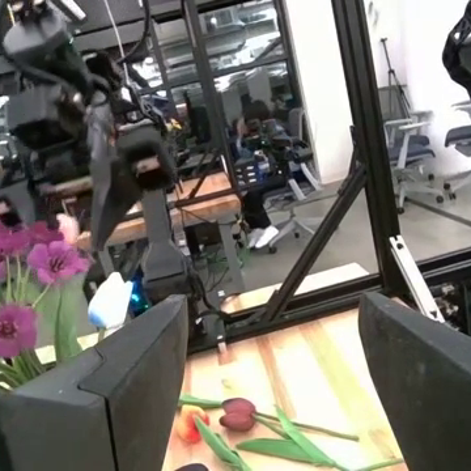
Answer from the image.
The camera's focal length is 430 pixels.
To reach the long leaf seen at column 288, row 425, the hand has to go right.
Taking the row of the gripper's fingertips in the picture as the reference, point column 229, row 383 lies below it.
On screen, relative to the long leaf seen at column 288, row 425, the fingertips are higher.
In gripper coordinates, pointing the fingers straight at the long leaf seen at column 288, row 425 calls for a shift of 48 mm right and 311 mm down.
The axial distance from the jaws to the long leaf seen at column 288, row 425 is 286 mm.
